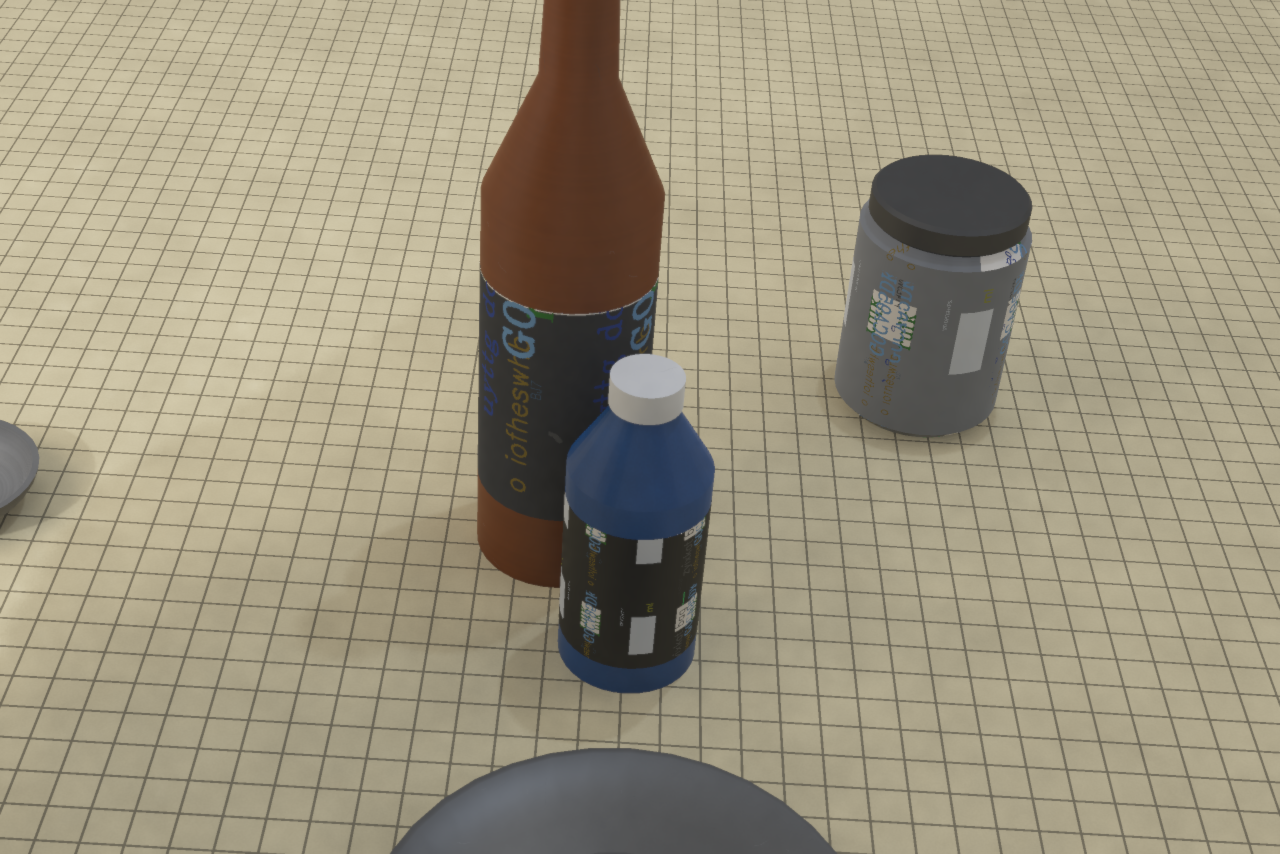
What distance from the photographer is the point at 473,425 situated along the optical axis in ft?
2.973

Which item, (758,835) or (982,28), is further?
(982,28)

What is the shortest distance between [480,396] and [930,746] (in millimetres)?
245

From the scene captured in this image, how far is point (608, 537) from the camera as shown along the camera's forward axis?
712 mm

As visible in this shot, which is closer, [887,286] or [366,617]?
[366,617]

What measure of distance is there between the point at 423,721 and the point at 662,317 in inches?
13.05

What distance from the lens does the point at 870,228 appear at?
0.878 metres

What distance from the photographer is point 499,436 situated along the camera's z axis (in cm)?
77.4

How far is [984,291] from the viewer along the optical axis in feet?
2.837

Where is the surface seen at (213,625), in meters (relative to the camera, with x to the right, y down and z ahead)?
(-0.187, 0.087, 0.779)

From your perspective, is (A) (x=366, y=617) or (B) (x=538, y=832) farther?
(A) (x=366, y=617)

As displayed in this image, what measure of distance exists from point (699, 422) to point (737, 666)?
7.00 inches

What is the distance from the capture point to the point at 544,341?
0.731 meters

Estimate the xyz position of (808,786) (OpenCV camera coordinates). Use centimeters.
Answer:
(6.9, 14.7, 72.6)

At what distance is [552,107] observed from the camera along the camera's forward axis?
691 mm

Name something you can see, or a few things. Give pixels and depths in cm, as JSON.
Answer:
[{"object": "bottle", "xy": [635, 534], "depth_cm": 70.8}]

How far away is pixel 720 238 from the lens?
42.11 inches

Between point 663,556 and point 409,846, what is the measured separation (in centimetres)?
15.1
